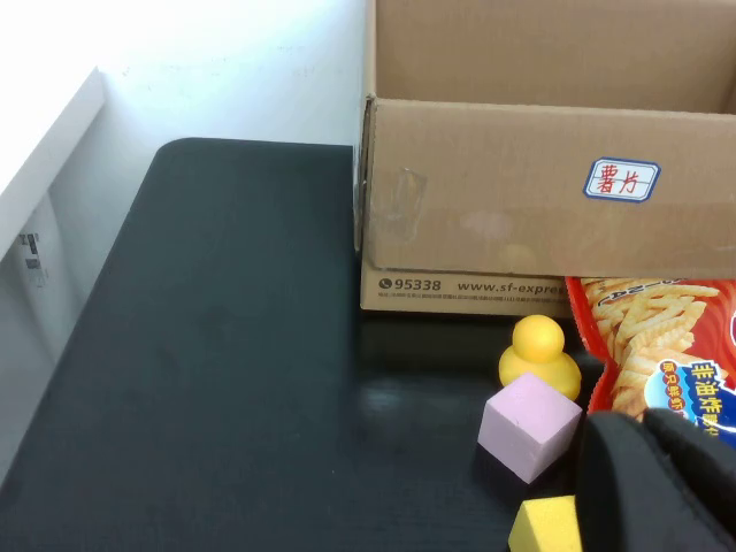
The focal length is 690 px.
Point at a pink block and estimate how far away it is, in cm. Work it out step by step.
Location: (530, 420)
Edges: (498, 459), (556, 389)
Size in pixels = √((556 - 498)² + (459 - 389)²) = 91 px
Actual size ≈ 5.0 cm
Depth = focal length · actual size / size in pixels = 690 · 5.0 / 91 = 37.9 cm
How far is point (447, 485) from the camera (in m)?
0.367
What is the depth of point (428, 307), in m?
0.456
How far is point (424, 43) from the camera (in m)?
0.546
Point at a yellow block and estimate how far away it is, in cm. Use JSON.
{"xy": [545, 526], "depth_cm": 31.5}
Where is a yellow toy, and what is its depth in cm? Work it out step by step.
Location: (537, 342)
Edges: (509, 347), (574, 361)
Size in pixels = √((574 - 509)² + (361 - 347)²) = 66 px
Actual size ≈ 3.8 cm
Depth = focal length · actual size / size in pixels = 690 · 3.8 / 66 = 39.7 cm
